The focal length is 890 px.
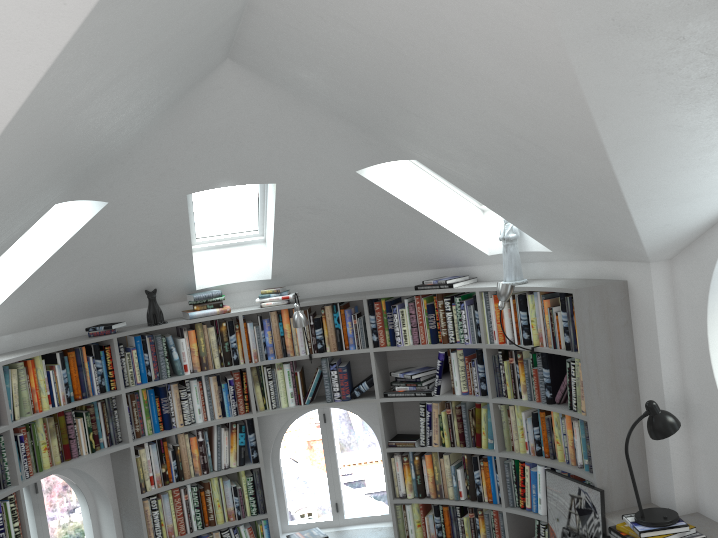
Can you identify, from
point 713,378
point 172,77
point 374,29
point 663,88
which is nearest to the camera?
point 663,88

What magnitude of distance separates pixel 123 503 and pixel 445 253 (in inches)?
116

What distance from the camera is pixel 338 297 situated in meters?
6.63

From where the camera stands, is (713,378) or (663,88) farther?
(713,378)

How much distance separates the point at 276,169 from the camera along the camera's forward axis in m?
5.56

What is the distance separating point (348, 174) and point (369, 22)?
7.89ft

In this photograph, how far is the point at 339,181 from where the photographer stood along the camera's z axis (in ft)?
18.5

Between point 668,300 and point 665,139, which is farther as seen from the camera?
point 668,300

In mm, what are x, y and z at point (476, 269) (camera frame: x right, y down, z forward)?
(850, 4, 6421)

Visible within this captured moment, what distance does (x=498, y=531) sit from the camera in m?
6.23

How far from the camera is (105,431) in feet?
20.1

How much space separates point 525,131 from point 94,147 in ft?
6.18

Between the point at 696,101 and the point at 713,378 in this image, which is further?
the point at 713,378

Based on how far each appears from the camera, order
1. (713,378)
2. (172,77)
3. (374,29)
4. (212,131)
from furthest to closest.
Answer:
(212,131), (713,378), (172,77), (374,29)

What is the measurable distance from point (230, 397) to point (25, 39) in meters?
4.75

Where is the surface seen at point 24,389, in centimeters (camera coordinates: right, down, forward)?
(-212, 77, 560)

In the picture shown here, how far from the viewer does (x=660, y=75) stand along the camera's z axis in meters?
2.93

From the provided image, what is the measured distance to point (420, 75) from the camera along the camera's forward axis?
11.5ft

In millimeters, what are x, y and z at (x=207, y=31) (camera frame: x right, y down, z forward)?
(-593, -928, 3478)

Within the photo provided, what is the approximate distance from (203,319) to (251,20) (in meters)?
3.09

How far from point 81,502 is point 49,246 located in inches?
455

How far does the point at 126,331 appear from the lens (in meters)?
6.20

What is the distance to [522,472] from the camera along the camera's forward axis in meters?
5.98
